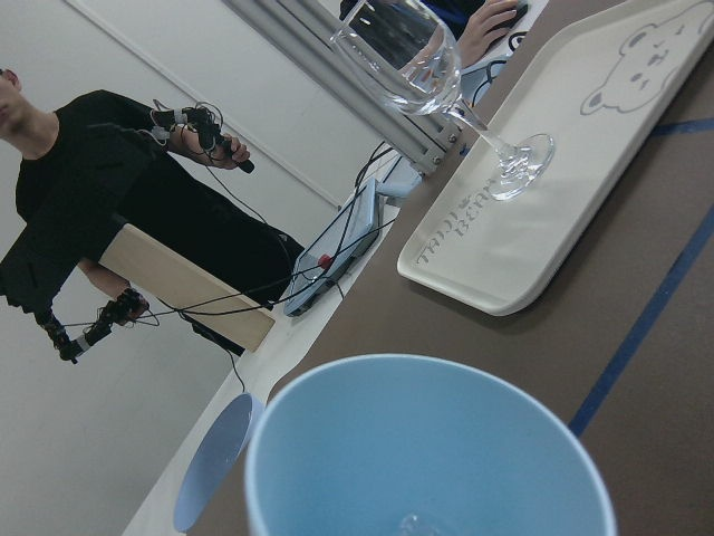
What's the z-distance of pixel [218, 89] from the camera (centimeters)? Answer: 233.2
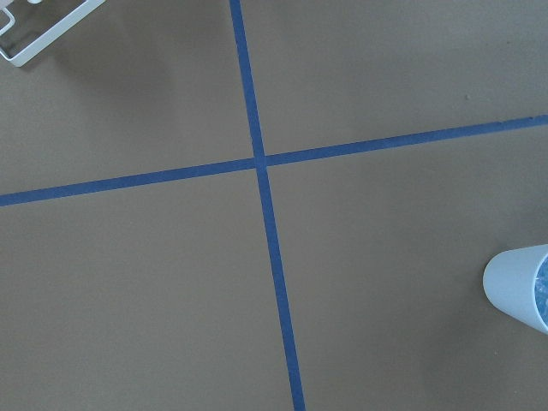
What's the z-distance of pixel [131, 273] from the camera (centimeters)? Answer: 35.2
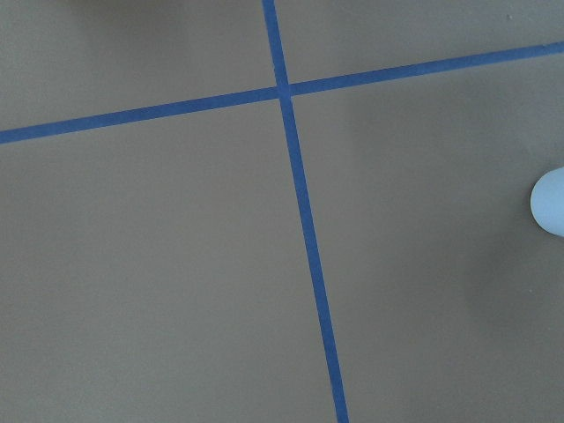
What's the z-distance of pixel [175, 15] from the camera (centimeters)? Answer: 33.0
